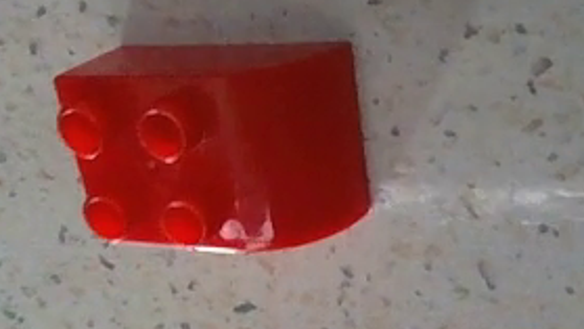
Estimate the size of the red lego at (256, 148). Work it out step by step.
Actual span ≈ 4.9 cm
Endpoints: (73, 152), (362, 146)
Span in the image = √((362 − 73)² + (152 − 146)²) = 289 px
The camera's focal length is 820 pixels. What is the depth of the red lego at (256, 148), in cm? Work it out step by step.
Depth = focal length × actual span ÷ span in the image = 820 × 4.9 ÷ 289 = 13.9 cm
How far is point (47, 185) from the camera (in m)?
0.176
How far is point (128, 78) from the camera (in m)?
0.133
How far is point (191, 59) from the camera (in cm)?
13.8
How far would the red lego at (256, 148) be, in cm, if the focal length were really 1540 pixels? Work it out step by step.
Depth = focal length × actual span ÷ span in the image = 1540 × 4.9 ÷ 289 = 26.1 cm
